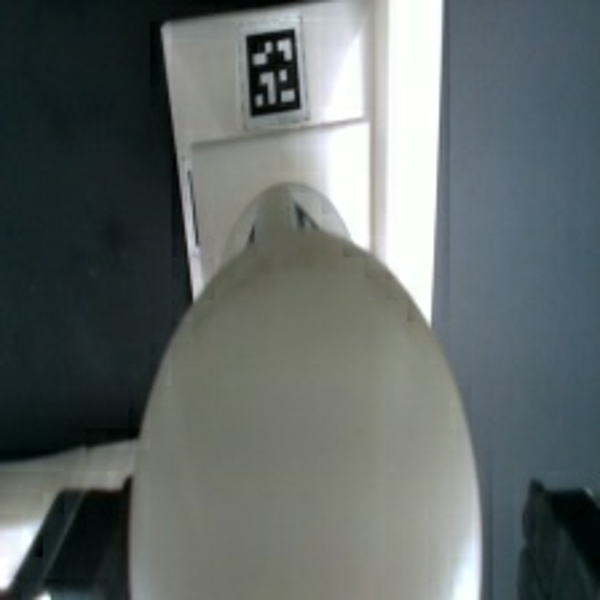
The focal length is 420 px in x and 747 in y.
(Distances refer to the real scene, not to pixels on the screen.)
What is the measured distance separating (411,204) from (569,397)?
0.143m

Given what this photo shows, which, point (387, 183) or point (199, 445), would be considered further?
point (387, 183)

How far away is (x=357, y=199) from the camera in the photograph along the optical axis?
141 millimetres

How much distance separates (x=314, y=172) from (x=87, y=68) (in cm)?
10.7

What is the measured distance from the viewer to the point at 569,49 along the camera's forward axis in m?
0.197

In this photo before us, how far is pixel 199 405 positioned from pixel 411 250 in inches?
5.03

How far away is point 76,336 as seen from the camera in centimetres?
20.6

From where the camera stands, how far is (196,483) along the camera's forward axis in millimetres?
69

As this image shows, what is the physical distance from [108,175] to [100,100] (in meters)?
0.018

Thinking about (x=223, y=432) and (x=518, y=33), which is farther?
(x=518, y=33)

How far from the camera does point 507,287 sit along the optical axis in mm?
225

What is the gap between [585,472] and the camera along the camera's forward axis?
26.4cm

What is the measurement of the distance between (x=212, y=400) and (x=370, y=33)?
0.134m

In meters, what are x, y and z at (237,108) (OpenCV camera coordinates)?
(-0.027, -0.043, 0.171)

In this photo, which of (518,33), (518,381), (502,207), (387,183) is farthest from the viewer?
(518,381)

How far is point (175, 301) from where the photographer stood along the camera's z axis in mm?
207

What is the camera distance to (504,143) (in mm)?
205

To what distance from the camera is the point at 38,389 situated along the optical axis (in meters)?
0.211

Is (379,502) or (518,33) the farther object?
(518,33)

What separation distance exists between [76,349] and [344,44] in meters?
0.151

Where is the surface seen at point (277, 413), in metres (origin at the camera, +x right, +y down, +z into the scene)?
(-0.004, 0.011, 0.070)

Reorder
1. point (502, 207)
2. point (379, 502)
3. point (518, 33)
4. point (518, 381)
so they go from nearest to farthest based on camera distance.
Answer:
point (379, 502) → point (518, 33) → point (502, 207) → point (518, 381)

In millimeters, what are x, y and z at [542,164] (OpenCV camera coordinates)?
(118, -36, 210)
